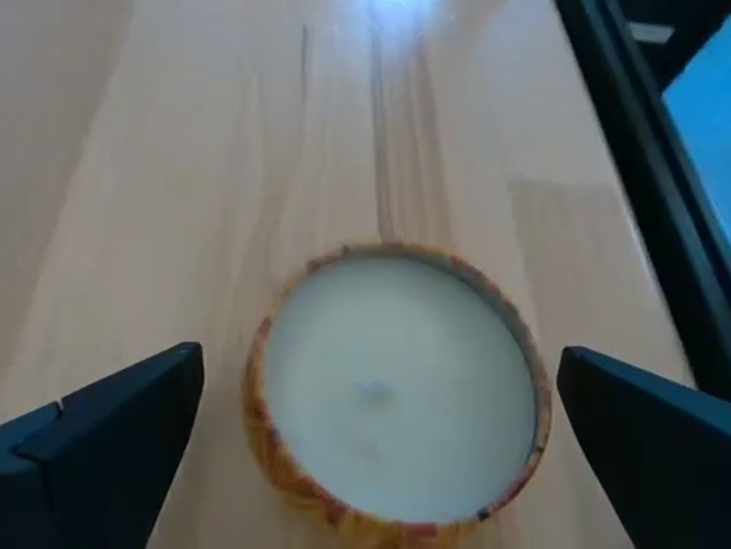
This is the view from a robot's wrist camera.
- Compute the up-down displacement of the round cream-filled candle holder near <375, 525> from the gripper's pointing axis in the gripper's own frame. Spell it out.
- down by ten millimetres
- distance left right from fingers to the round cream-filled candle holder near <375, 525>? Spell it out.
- left by three millimetres
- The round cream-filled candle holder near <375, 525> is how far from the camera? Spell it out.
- eighty-one millimetres
